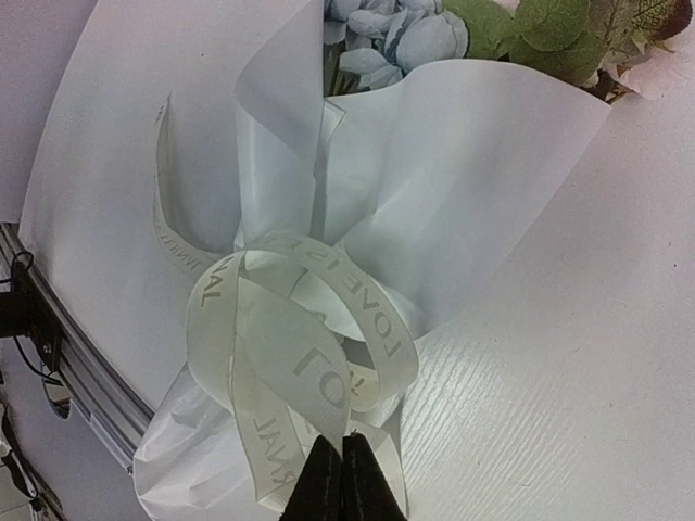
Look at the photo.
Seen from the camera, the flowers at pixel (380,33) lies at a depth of sixteen centimetres.
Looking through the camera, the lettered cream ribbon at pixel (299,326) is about twelve centimetres away.
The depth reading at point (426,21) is fourteen centimetres.
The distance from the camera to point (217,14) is twenty-nine centimetres.
